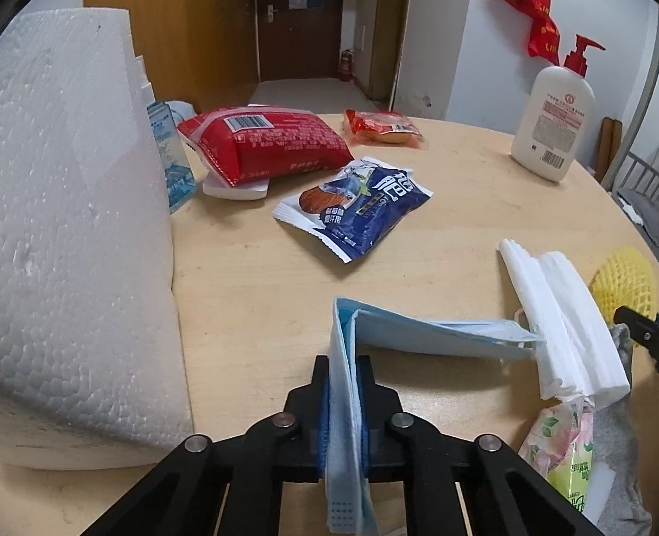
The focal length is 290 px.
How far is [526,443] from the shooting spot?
3.36 inches

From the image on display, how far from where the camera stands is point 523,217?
0.686 feet

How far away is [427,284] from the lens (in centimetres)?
15.9

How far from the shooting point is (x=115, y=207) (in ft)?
0.267

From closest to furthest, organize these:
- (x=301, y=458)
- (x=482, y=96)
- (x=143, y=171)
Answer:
(x=301, y=458), (x=143, y=171), (x=482, y=96)

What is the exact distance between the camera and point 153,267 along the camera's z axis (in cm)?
11.3

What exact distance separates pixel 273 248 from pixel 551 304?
0.553 feet

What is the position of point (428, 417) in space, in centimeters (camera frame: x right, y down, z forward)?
(4.5, 6.7, 11.1)

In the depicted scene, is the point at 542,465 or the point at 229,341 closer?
the point at 542,465

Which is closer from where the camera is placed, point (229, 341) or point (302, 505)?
point (302, 505)

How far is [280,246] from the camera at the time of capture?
0.176 meters

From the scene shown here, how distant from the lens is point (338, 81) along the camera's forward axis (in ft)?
9.940

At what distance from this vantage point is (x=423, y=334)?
100 millimetres

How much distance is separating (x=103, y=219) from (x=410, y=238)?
17.0cm

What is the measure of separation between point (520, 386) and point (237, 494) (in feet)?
0.470

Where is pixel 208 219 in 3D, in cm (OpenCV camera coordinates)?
(-8.9, -3.7, 19.4)

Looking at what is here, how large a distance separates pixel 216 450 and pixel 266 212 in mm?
163

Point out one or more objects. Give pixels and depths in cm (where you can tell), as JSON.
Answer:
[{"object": "tissue pack", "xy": [566, 446]}, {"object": "red pack", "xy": [270, 144], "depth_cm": 17.5}, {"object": "blue snack packet", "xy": [362, 200], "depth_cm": 18.0}, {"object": "small red snack", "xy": [381, 125], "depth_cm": 26.1}, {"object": "folded light-blue face mask", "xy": [432, 334], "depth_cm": 9.9}, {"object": "big white styrofoam block", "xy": [61, 246]}]
